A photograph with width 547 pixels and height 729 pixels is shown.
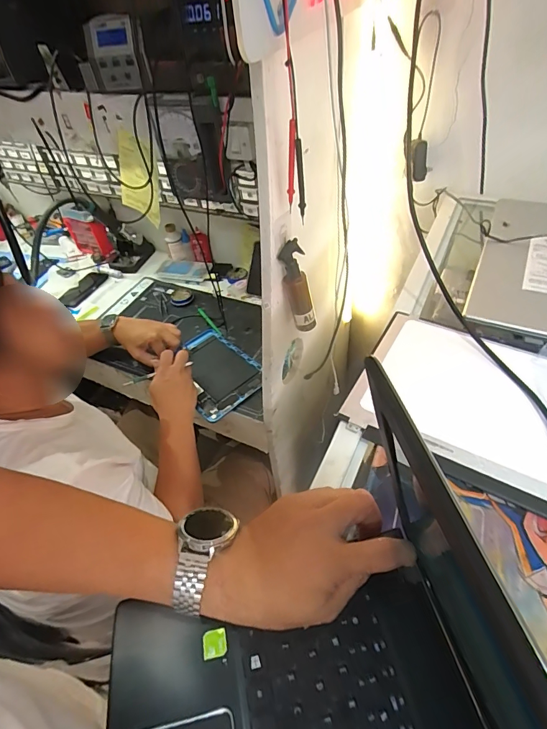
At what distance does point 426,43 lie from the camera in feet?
2.247

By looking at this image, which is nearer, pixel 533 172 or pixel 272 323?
pixel 272 323

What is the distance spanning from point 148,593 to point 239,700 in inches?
3.96

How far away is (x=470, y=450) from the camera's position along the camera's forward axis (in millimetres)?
415

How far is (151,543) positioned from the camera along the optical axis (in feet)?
0.983

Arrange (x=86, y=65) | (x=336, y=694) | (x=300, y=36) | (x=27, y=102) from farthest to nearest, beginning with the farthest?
(x=27, y=102) → (x=86, y=65) → (x=300, y=36) → (x=336, y=694)

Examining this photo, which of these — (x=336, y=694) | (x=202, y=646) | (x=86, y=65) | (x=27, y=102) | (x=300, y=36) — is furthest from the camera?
(x=27, y=102)

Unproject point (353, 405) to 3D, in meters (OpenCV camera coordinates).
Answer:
(0.095, 0.048, 0.462)

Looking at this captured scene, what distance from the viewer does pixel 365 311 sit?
3.613 feet

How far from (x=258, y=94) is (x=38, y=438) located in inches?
21.41

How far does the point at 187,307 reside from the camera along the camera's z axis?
1.065 metres

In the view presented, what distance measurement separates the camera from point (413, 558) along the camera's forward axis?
28.6 centimetres

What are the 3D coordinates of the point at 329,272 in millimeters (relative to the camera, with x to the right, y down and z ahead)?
(118, -196, 831)

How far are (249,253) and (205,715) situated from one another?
3.217 ft

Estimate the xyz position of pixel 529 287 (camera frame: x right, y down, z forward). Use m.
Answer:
(0.371, -0.111, 0.568)

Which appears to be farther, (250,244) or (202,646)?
(250,244)

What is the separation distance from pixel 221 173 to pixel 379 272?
0.552m

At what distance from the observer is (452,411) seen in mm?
445

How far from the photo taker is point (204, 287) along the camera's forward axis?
1126 mm

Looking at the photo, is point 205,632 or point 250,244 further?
point 250,244

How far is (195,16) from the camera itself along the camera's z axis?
50.9cm

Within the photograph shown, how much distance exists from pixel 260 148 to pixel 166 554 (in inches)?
18.72

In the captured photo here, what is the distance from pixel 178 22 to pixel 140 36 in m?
0.059
